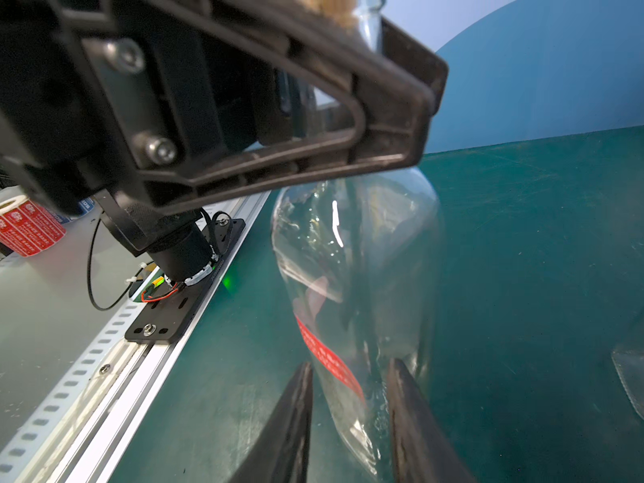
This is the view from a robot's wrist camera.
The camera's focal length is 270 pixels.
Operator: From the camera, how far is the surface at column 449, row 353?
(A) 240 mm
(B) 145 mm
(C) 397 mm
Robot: A
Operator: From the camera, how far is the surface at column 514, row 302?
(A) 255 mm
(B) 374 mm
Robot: A
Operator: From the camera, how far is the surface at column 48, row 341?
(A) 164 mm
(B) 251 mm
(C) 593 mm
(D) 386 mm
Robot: D
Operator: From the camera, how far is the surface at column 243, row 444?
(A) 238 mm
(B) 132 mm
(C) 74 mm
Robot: A
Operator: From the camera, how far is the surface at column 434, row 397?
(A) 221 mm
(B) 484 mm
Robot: A
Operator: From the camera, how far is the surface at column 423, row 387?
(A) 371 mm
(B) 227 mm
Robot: B
